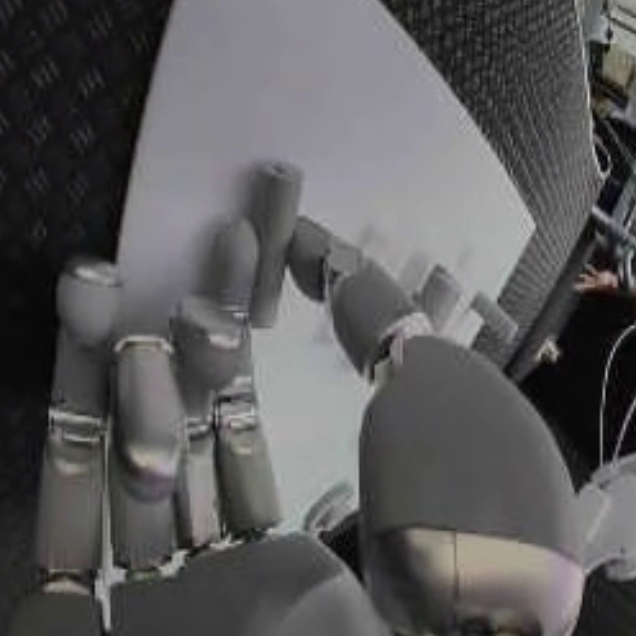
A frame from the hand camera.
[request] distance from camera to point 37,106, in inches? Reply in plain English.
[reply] Seen from the camera, point 37,106 lies at a depth of 2.5 in.
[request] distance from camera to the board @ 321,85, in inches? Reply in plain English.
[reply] Seen from the camera, the board @ 321,85 lies at a depth of 4.2 in.
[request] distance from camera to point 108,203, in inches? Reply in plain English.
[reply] Seen from the camera, point 108,203 lies at a depth of 3.5 in.
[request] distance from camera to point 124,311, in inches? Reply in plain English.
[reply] Seen from the camera, point 124,311 lies at a depth of 4.0 in.
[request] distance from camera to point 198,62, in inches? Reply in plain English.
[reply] Seen from the camera, point 198,62 lies at a depth of 3.2 in.
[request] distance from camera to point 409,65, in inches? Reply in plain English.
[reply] Seen from the camera, point 409,65 lies at a depth of 5.0 in.
